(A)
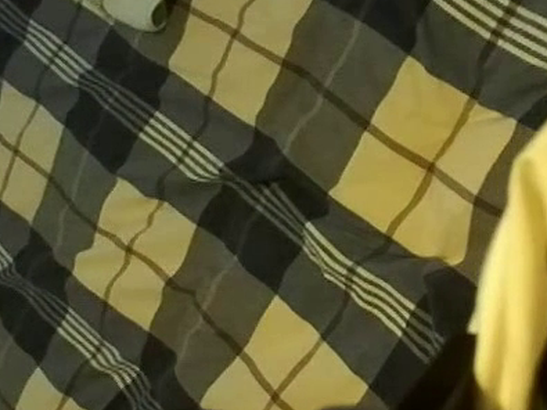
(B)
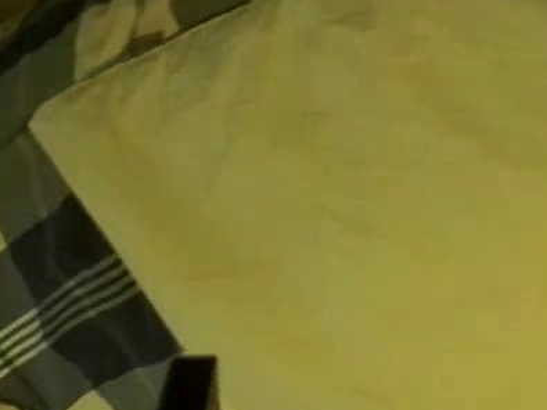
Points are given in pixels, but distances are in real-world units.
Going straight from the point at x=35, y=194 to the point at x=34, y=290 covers 0.091m.
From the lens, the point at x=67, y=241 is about 0.872m away.
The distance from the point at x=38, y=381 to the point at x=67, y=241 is 0.161m.
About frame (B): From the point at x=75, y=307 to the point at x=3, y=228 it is 0.101m.
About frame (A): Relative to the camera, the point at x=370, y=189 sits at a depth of 0.985m.
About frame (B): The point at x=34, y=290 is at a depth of 0.911m.
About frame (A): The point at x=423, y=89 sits 0.945m from the camera.
